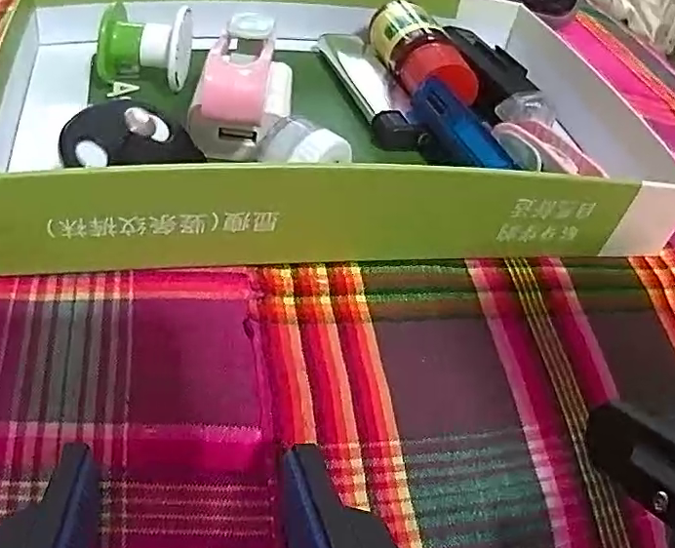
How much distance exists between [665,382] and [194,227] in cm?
15.3

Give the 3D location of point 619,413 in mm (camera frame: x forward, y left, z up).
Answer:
(138, -73, -33)

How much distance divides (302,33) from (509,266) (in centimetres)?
14.7

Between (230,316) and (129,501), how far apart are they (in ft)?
0.182

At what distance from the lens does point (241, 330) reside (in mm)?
150

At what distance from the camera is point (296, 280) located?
0.542 ft

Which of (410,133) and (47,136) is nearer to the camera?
(47,136)

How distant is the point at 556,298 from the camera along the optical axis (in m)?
0.186

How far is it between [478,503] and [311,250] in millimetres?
79

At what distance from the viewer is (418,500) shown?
129mm

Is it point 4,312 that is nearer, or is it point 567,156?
point 4,312

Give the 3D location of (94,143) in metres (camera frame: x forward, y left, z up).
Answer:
(0.150, 0.064, 0.036)

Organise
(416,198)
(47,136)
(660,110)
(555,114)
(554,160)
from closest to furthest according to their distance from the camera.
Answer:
(416,198), (47,136), (554,160), (555,114), (660,110)

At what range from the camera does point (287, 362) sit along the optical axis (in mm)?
147

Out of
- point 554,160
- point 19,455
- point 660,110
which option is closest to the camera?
point 19,455

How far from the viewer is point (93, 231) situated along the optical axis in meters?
0.139

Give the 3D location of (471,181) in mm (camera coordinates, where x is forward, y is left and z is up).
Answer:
(159, -37, 25)

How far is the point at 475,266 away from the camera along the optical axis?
186 mm

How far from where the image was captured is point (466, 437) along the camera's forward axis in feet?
0.472

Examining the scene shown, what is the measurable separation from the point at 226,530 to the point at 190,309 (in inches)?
2.34

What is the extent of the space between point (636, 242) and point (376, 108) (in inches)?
4.28

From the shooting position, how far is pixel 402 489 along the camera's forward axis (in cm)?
13.0
